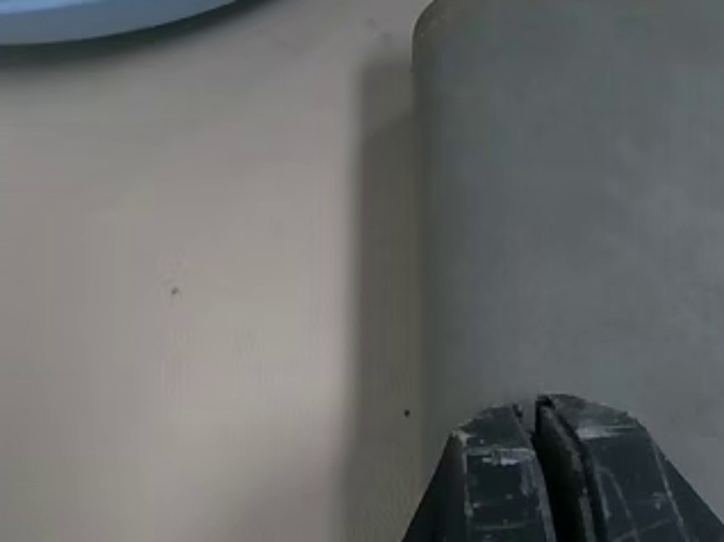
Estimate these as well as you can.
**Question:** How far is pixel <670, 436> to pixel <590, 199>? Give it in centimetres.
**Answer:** 3.3 centimetres

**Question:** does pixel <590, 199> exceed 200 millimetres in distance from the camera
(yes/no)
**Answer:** No

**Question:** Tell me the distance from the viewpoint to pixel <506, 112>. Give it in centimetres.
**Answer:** 12.5 centimetres

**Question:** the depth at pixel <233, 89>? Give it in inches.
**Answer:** 6.3 inches

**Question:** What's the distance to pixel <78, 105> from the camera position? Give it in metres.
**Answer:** 0.163 metres

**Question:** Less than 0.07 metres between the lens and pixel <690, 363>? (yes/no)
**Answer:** No

